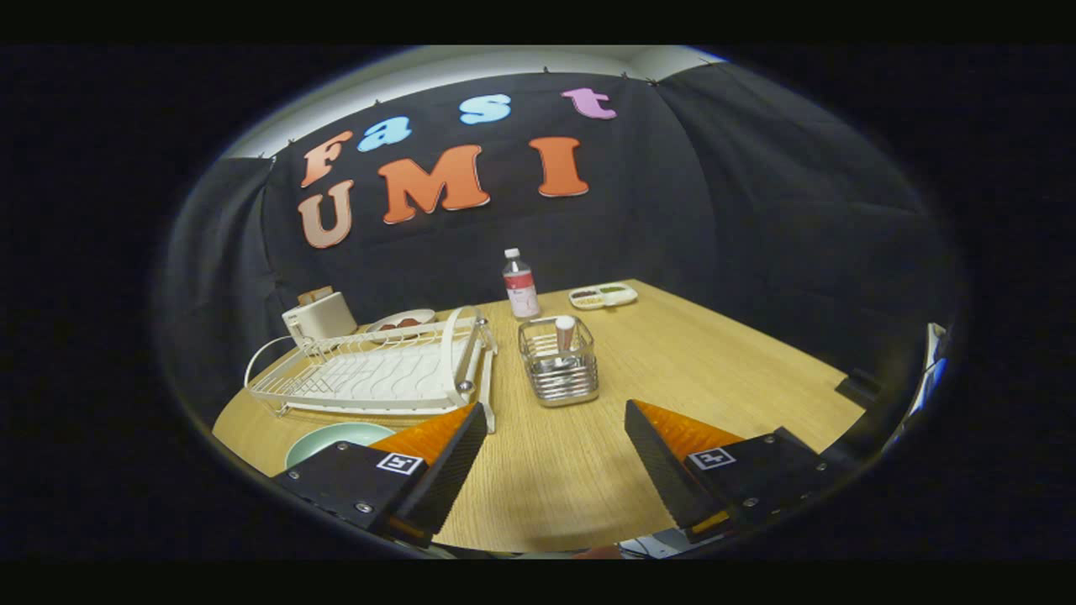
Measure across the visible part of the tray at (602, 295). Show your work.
Actual size ≈ 16.5 cm
Opposite edges: (569, 300), (636, 292)
Size in the image = √((636 − 569)² + (300 − 292)²) = 67 px
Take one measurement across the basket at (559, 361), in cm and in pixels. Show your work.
Actual size ≈ 7.6 cm
Opposite edges: (524, 365), (594, 355)
Size in the image = √((594 − 524)² + (365 − 355)²) = 71 px
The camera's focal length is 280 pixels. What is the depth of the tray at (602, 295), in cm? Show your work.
Depth = focal length × actual size / size in the image = 280 × 16.5 / 67 = 69.0 cm
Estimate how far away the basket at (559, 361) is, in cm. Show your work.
Depth = focal length × actual size / size in the image = 280 × 7.6 / 71 = 30.0 cm
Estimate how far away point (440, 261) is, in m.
0.78
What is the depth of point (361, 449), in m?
0.07
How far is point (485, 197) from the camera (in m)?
0.73
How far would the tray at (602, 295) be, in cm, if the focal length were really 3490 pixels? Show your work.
Depth = focal length × actual size / size in the image = 3490 × 16.5 / 67 = 859.5 cm
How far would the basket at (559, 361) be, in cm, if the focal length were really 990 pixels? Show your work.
Depth = focal length × actual size / size in the image = 990 × 7.6 / 71 = 106.0 cm
